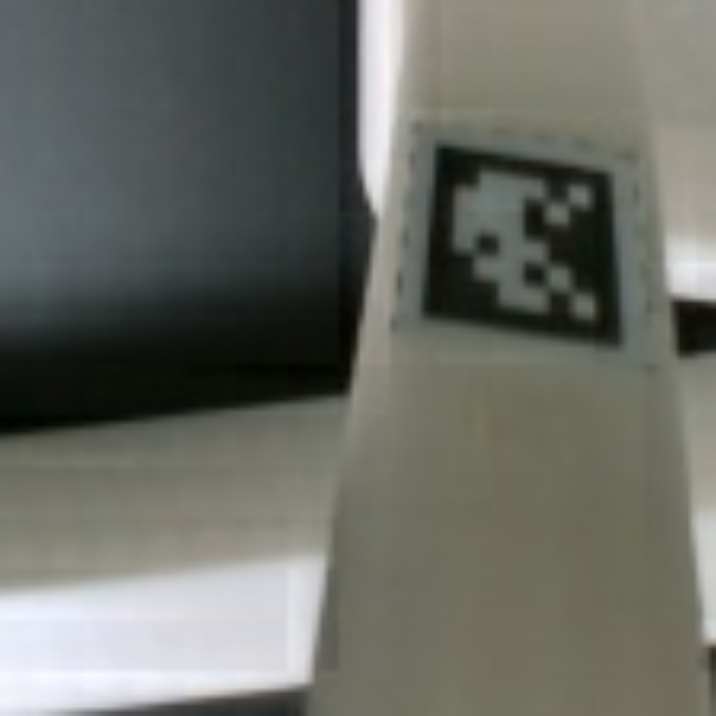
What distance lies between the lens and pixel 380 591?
0.082 metres

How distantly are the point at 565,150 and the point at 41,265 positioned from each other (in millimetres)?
143

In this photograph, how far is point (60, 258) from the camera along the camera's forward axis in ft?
0.738

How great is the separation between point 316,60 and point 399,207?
0.096 metres

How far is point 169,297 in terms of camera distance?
225 millimetres

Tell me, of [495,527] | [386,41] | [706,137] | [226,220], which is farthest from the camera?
[226,220]

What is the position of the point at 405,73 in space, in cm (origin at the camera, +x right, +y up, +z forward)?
(0.6, 2.0, 12.5)

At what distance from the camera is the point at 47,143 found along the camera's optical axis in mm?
216

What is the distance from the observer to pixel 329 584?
0.083m

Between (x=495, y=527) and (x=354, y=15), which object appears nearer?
(x=495, y=527)

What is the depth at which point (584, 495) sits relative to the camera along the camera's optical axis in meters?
0.087

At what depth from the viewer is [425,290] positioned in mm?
102

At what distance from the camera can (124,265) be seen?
0.224 metres

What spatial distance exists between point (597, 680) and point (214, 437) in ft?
0.525

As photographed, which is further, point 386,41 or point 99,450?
point 99,450

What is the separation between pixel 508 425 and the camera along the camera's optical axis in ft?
0.301

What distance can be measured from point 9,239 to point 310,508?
71 millimetres

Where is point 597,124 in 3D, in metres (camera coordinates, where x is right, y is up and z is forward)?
(0.029, 0.016, 0.118)

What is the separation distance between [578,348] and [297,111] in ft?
0.384

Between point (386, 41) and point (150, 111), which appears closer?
point (386, 41)

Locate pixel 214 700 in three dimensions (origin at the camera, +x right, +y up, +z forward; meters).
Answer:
(-0.037, -0.050, 0.267)

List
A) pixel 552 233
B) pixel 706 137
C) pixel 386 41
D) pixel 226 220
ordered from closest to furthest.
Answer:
pixel 552 233
pixel 386 41
pixel 706 137
pixel 226 220
